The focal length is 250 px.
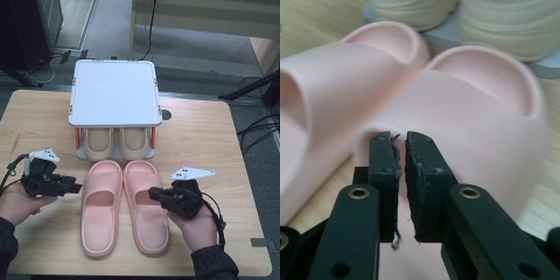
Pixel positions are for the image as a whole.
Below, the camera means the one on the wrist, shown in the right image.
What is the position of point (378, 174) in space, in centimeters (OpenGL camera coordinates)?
(-1.3, -1.0, -7.6)

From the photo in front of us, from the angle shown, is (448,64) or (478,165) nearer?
(478,165)

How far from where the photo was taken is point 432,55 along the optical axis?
0.266 metres

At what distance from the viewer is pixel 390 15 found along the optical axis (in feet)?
0.803

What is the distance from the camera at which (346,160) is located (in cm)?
21.6

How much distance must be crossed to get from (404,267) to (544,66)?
189 millimetres

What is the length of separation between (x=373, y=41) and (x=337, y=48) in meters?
0.060

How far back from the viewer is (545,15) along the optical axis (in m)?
0.192

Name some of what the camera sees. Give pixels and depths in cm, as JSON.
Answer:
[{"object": "strap", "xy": [476, 110], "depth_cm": 15.6}]

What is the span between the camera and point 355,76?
17.7 cm

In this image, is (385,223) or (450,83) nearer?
(385,223)

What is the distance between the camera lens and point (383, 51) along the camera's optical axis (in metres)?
0.198

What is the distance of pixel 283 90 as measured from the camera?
0.207 metres

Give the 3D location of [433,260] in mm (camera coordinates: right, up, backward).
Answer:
(8, -79, -168)

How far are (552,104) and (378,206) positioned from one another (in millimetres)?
196

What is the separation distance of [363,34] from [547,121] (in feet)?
0.594

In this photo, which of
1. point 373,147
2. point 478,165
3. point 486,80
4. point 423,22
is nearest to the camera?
point 373,147

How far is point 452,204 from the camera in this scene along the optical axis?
0.073 m
